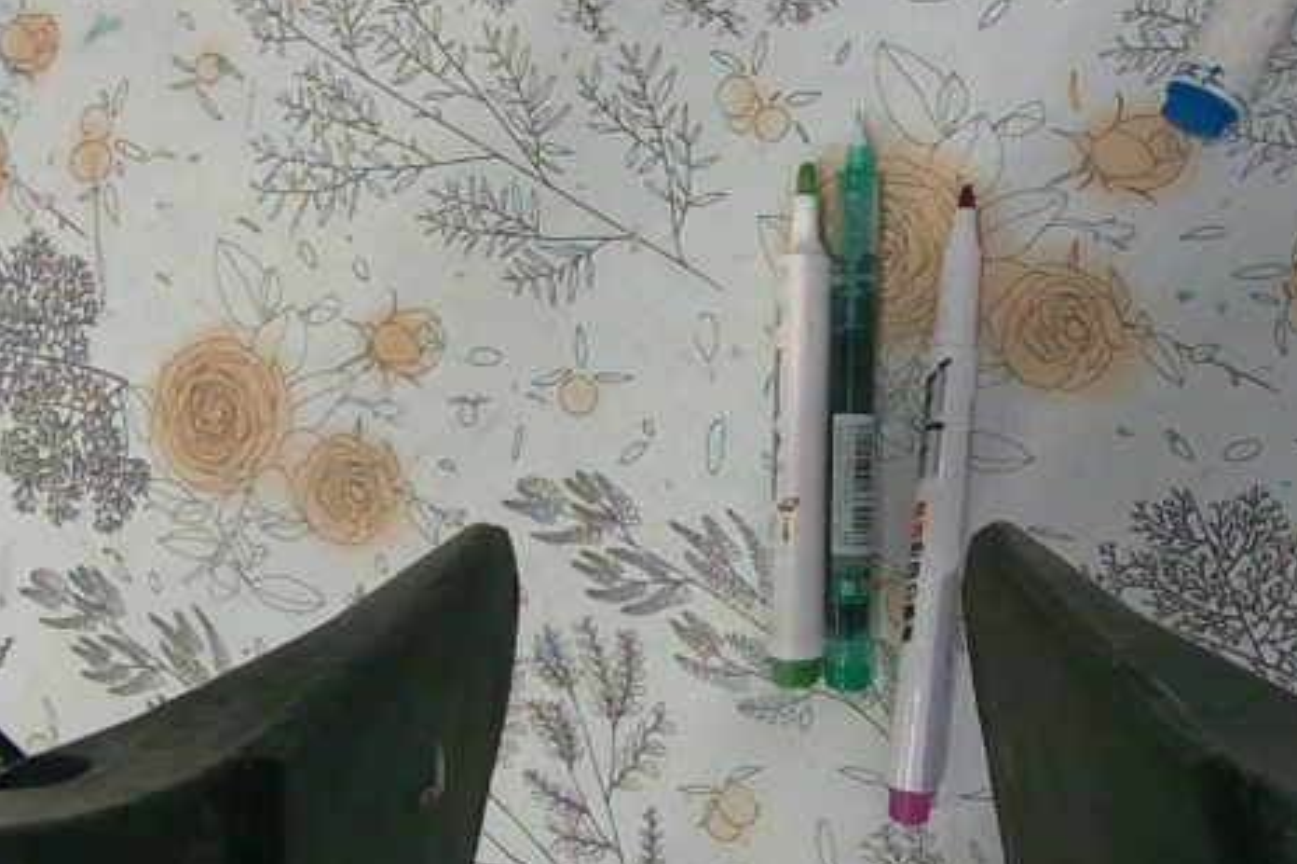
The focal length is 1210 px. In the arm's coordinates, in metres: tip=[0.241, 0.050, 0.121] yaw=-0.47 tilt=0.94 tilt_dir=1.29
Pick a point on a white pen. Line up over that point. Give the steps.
White pen: at (943, 443)
Spot straight below the gripper: (873, 509)
Error right in the image ≈ 0.016 m
Error up in the image ≈ 0.014 m
Image right, in the arm's axes = (cos(yaw), sin(yaw)) = (cos(-0.47), sin(-0.47)) = (0.892, -0.453)
Image up, in the arm's axes = (-sin(yaw), cos(yaw)) = (0.453, 0.892)
Move = error right * image right + error up * image up = 0.016 * (0.892, -0.453) + 0.014 * (0.453, 0.892) = (0.021, 0.005) m
New position = tip + move = (0.241, 0.050) + (0.021, 0.005) = (0.262, 0.055) m
Length of the move = sqrt(0.021^2 + 0.005^2) = 0.022 m
Lined up already (within 0.02 m)? 0.022 >= 0.02, so no
